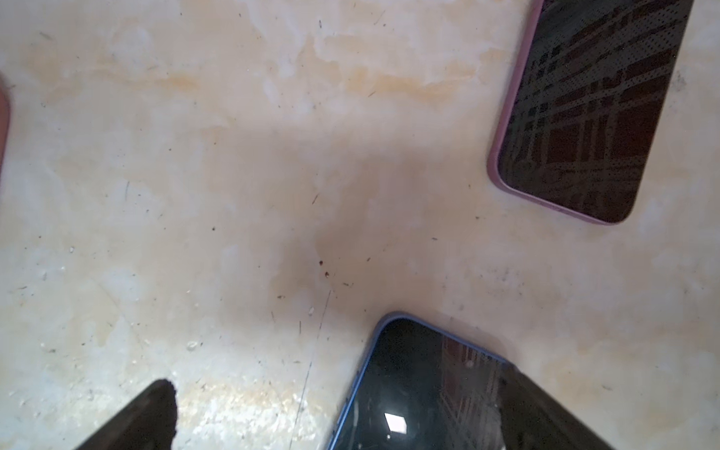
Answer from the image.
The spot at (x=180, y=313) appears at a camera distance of 142 millimetres.
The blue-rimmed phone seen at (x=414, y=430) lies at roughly 147 millimetres from the camera.
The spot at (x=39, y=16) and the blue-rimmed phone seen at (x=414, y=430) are 230 millimetres apart.
